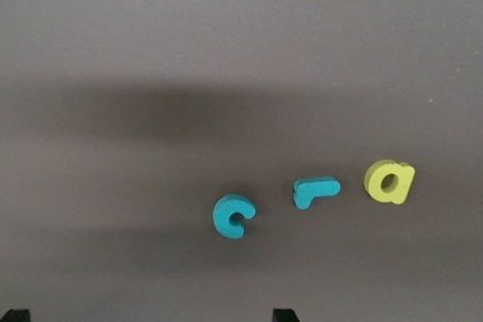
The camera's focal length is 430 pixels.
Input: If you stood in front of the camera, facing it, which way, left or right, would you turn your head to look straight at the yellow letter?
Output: left
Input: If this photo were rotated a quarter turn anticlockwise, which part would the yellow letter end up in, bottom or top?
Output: top
